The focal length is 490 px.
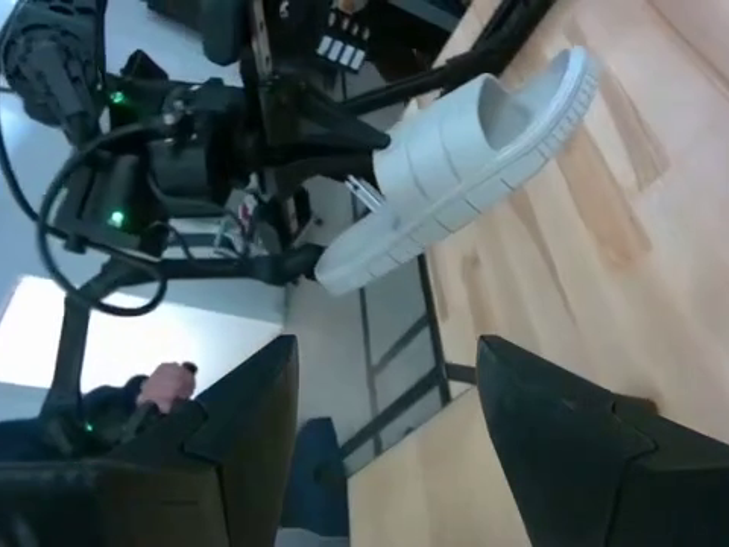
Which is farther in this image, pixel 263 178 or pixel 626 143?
pixel 626 143

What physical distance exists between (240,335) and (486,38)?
3.85 metres

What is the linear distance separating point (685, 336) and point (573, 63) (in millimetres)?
206

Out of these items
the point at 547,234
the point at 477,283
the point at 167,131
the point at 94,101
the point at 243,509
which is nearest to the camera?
the point at 243,509

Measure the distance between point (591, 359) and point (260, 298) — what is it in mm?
4169

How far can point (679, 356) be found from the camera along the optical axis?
33.9 centimetres

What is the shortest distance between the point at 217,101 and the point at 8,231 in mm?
4472

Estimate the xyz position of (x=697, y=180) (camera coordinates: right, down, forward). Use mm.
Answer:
(239, -67, 356)

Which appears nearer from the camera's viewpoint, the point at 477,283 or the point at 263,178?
the point at 263,178

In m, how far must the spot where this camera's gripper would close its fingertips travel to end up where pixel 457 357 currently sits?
0.48

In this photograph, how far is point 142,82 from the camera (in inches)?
13.15

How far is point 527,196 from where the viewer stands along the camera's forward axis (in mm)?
522

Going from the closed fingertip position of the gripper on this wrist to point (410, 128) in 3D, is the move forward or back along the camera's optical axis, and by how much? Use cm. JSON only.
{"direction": "forward", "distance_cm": 19.1}

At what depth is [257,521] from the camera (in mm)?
73

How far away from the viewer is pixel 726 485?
47 mm

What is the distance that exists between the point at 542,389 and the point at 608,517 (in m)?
0.02

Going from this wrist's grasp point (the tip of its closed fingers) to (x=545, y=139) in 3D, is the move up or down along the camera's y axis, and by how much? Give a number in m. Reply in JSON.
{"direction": "up", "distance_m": 0.087}

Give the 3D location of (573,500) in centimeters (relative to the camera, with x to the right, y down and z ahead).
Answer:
(3.0, 3.3, 7.2)

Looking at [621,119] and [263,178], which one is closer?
[263,178]

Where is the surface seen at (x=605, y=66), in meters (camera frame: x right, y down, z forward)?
(0.225, -0.194, 0.462)

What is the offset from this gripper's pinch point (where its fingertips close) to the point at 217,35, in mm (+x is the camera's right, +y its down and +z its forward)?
(-87, -145, 151)

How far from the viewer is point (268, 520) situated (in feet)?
0.26

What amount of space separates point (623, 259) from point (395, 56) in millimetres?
1614

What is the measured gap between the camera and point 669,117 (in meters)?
0.39

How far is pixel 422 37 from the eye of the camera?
1747mm

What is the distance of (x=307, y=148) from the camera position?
0.32m

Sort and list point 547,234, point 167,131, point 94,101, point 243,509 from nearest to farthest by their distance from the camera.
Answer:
1. point 243,509
2. point 167,131
3. point 94,101
4. point 547,234
